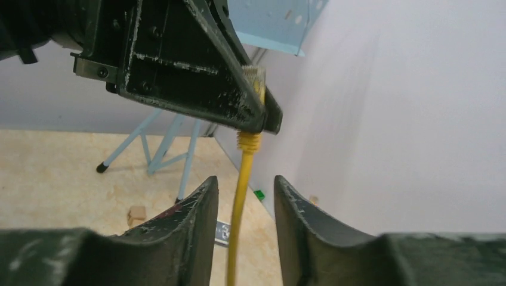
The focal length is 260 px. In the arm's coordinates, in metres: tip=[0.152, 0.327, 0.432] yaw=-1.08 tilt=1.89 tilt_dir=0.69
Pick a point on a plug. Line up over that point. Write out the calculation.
Plug: at (255, 75)
Going straight down, the gripper lands: below the image
Offset right in the image ≈ -0.027 m
Offset up in the image ≈ 0.010 m
Image right, in the arm's axes = (cos(yaw), sin(yaw)) = (cos(-1.08), sin(-1.08)) = (0.471, -0.882)
Image up, in the arm's axes = (-sin(yaw), cos(yaw)) = (0.882, 0.471)
Move = offset right · image right + offset up · image up = -0.027 · (0.471, -0.882) + 0.010 · (0.882, 0.471) = (-0.004, 0.029) m
Target = tip + move = (0.152, 0.327) + (-0.004, 0.029) = (0.148, 0.356) m
Length of the move = √((-0.004)² + 0.029²) = 0.029 m
Lined up already (within 0.02 m)? 0.029 ≥ 0.02, so no
